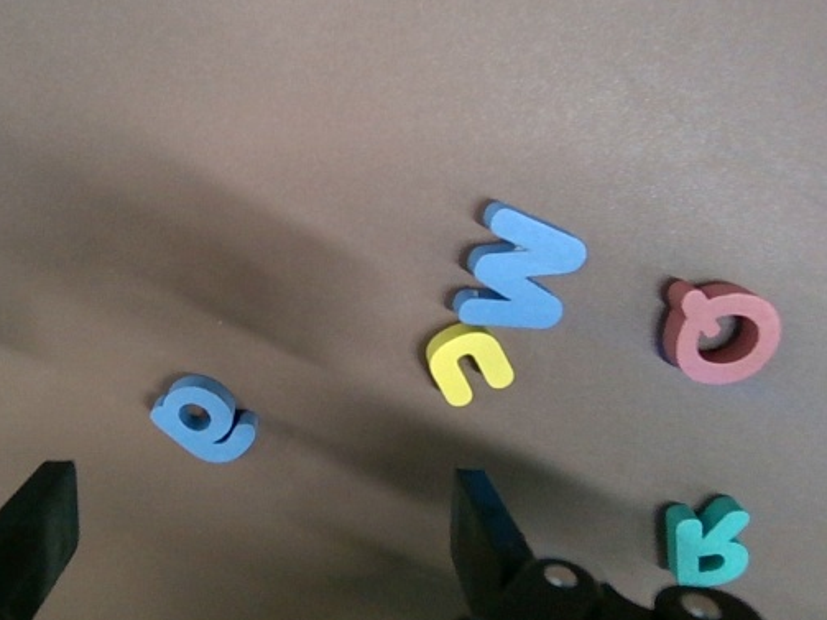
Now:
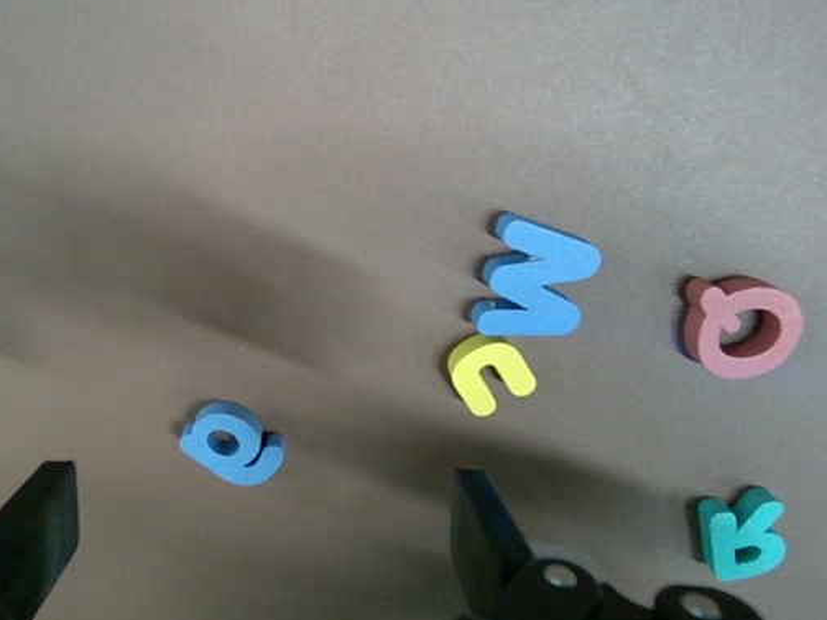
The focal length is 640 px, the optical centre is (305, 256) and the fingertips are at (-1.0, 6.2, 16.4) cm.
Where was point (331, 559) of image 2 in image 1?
[298, 545]
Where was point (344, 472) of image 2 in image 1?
[316, 456]
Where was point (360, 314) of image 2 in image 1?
[343, 296]
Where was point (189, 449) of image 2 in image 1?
[160, 422]
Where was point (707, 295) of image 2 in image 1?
[689, 298]
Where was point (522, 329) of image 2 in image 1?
[502, 320]
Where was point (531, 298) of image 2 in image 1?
[515, 289]
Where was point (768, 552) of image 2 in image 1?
[731, 561]
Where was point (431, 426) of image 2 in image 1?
[406, 415]
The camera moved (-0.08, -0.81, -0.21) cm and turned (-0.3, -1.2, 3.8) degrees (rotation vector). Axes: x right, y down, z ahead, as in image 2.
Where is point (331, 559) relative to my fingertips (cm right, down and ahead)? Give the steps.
In image 1: (298, 545)
Lens distortion: small
Corrected for the turn = (298, 545) rotated by (0.3, 1.2, -3.8) degrees = (330, 540)
Parallax in y = 540 - 559 = -19 px
Pixels from centre = 540 - 256 = 284 px
Depth = (focal length * move down - pixels from centre * move ahead) / parallax = (640 * (-0.81) - 284 * (-0.21)) / (-19) = (-518.4 - (-59.64)) / (-19) = -458.76 / (-19) = 24.1 cm
Right of the camera = (x - centre x) * depth / focal length = (331 - 305) * 24.1 / 640 = 1.0 cm
Down from the camera = (y - centre y) * depth / focal length = (559 - 256) * 24.1 / 640 = 11.4 cm
Offset = (right, down, depth) - fingertips = (1.0, 11.4, 24.1) - (-1.0, 6.2, 16.4) = (2.0, 5.2, 7.7) cm
Between the fingers? no
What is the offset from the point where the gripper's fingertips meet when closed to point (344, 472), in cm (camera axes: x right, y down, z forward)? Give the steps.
In image 1: (316, 456)
Lens distortion: small
Corrected for the turn = (316, 456) rotated by (0.3, 1.2, -3.8) degrees = (342, 451)
Parallax in y = 451 - 472 = -21 px
Pixels from centre = 451 - 256 = 195 px
Depth = (focal length * move down - pixels from centre * move ahead) / parallax = (640 * (-0.81) - 195 * (-0.21)) / (-21) = (-518.4 - (-40.95)) / (-21) = -477.45 / (-21) = 22.7 cm
Right of the camera = (x - centre x) * depth / focal length = (344 - 305) * 22.7 / 640 = 1.4 cm
Down from the camera = (y - centre y) * depth / focal length = (472 - 256) * 22.7 / 640 = 7.7 cm
Offset = (right, down, depth) - fingertips = (1.4, 7.7, 22.7) - (-1.0, 6.2, 16.4) = (2.4, 1.5, 6.3) cm
Between the fingers? no
